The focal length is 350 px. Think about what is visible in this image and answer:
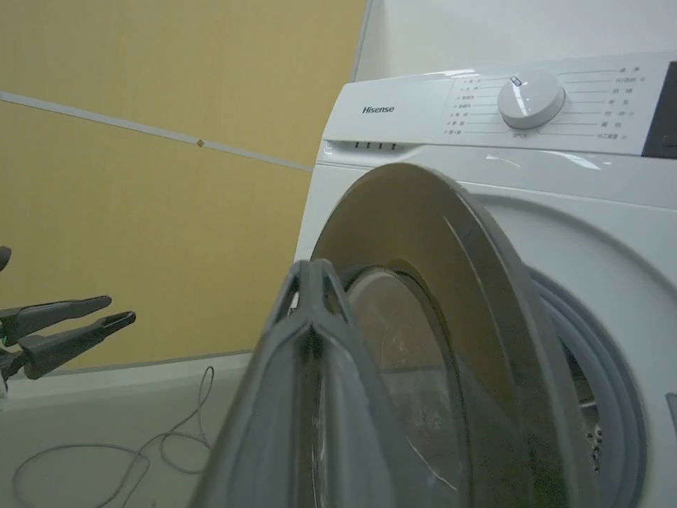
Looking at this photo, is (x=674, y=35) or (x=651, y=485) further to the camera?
(x=674, y=35)

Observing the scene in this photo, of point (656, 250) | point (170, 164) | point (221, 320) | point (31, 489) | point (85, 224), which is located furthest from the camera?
point (221, 320)

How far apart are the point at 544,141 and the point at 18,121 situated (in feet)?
3.213

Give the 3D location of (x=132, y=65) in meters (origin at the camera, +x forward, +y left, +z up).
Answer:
(0.803, 0.512, 0.471)

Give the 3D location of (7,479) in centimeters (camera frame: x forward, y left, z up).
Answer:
(63.3, 69.1, -47.5)

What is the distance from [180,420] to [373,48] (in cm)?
136.3

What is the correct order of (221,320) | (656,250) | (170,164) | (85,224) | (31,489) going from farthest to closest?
(221,320), (170,164), (85,224), (31,489), (656,250)

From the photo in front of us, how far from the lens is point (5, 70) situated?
25.48 inches

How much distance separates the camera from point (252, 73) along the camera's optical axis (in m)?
1.014

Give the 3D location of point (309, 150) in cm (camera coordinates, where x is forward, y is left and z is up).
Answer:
(121.2, 10.4, 36.4)

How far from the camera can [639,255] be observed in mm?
291

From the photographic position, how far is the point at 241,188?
42.31 inches

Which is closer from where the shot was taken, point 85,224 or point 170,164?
point 85,224

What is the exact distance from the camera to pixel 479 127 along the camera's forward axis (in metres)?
0.390

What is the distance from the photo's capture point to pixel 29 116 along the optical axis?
691 mm

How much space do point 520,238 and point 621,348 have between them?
0.408 ft

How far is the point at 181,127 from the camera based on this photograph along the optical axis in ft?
3.003

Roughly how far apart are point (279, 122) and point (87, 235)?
0.657 metres

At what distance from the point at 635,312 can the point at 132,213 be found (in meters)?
1.004

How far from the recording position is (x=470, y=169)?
38.7 cm

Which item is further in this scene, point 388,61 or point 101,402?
point 388,61

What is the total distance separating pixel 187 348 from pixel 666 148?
117.9 centimetres

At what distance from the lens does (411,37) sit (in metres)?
1.121
